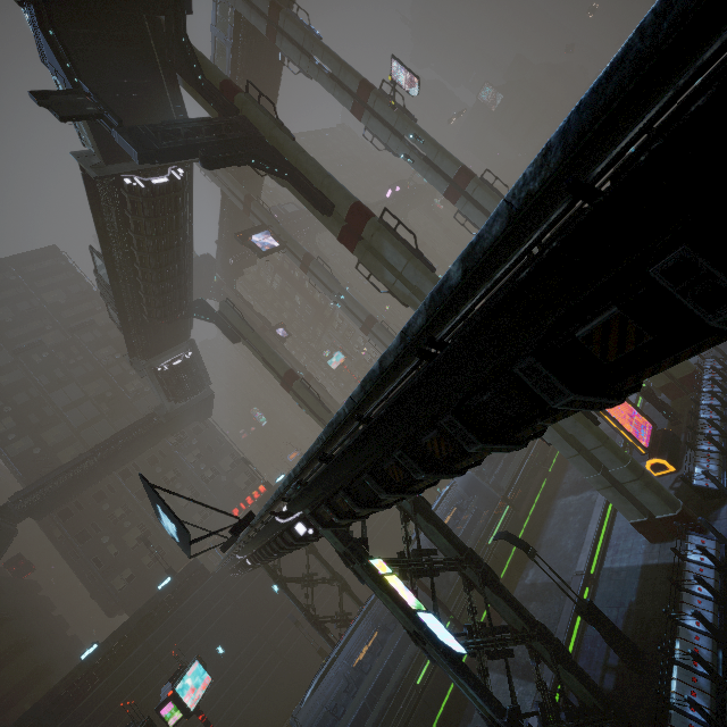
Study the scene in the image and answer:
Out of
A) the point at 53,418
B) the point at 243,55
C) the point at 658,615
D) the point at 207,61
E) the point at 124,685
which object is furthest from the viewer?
the point at 53,418

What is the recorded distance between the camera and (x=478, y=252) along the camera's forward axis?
7.33 feet

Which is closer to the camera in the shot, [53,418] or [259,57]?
[259,57]

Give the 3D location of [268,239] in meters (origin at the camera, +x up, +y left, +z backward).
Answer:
(12.20, 9.30, -35.66)

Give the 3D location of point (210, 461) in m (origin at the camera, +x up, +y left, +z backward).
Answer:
(-12.04, 18.72, -44.53)

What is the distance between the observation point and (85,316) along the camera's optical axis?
162 feet

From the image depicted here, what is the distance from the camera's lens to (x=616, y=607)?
560 inches

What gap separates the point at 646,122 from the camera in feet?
6.79

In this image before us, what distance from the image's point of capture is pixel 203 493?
144 ft

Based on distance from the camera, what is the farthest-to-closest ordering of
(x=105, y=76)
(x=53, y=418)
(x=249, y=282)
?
(x=249, y=282), (x=53, y=418), (x=105, y=76)

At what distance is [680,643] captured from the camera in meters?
10.8

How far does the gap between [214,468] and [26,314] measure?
3166 cm

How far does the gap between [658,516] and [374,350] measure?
54.1 metres

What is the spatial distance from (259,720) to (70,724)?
1243cm

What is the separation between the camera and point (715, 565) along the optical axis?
1205 cm

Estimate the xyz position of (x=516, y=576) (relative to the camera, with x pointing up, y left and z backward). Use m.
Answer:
(-13.06, -9.37, -22.28)

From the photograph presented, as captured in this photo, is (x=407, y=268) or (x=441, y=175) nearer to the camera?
(x=407, y=268)

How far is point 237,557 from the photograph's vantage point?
72.1 feet

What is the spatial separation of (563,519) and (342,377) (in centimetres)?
5780

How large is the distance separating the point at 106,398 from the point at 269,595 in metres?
31.6

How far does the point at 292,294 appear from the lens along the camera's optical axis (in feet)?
235

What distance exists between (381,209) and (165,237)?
2045 inches

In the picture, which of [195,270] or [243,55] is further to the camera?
[195,270]
